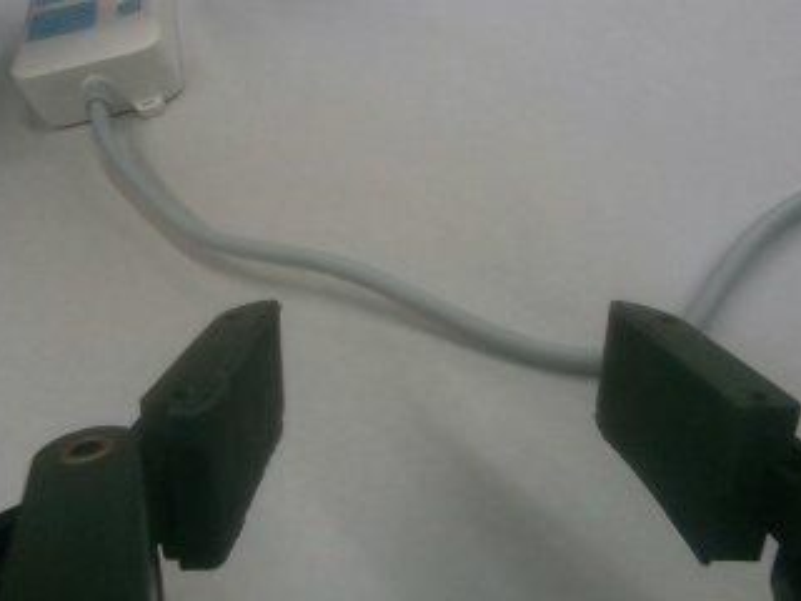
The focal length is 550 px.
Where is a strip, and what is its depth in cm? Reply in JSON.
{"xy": [96, 48], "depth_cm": 25.1}
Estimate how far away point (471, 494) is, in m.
0.15
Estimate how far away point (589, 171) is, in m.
0.21
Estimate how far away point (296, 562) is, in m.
0.14
